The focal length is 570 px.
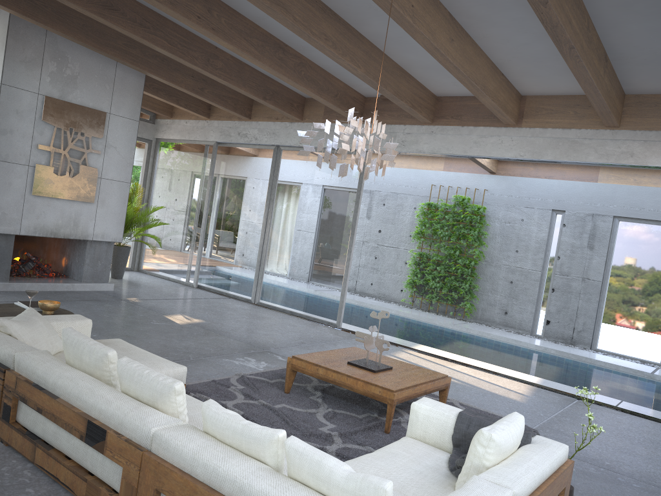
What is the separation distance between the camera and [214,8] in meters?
6.11

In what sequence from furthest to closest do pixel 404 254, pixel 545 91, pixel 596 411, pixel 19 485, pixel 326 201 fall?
pixel 404 254 → pixel 326 201 → pixel 545 91 → pixel 596 411 → pixel 19 485

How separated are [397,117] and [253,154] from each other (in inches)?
119

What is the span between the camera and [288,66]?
7133 mm

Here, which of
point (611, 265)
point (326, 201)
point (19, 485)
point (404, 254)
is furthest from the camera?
point (404, 254)

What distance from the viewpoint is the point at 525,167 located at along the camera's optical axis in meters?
11.5

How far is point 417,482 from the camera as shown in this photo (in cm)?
298

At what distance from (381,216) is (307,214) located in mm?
4307

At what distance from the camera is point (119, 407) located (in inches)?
110

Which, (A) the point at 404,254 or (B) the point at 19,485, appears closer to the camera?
(B) the point at 19,485

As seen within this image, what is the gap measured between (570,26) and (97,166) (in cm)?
667

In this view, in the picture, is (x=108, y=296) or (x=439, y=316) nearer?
(x=108, y=296)

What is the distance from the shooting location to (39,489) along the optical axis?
2911mm

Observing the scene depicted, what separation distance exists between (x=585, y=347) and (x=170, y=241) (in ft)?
26.5

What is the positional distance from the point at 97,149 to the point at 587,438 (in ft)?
24.1

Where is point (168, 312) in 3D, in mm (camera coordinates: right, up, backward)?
(-2255, -896, -7983)

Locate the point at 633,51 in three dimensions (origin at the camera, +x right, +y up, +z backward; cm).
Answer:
(286, 185, -541)

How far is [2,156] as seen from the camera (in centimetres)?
742

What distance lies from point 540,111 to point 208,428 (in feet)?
19.5

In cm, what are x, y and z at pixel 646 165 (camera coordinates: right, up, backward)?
(348, 91, -631)

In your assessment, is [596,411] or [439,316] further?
[439,316]

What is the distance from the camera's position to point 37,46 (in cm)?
756

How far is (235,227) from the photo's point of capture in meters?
10.3
